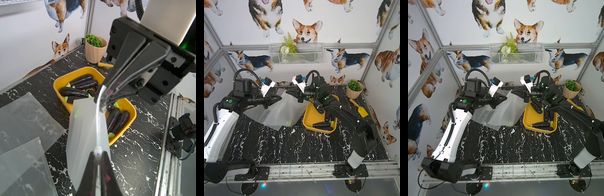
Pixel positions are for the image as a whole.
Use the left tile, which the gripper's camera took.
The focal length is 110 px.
sideways offset the yellow tray near [132, 117] vs gripper
I need it in cm. Count right as positive.
15.1
Along the gripper's pointing direction, how far is the fingertip plane from the yellow tray near [132, 117]? I need it in cm.
33.6
What move in the gripper's own frame would carry the fingertips to the white zipper slider near [98, 151]? I need it in cm. Use signs: + is right and up and forward.
[-0.1, 1.6, -0.7]
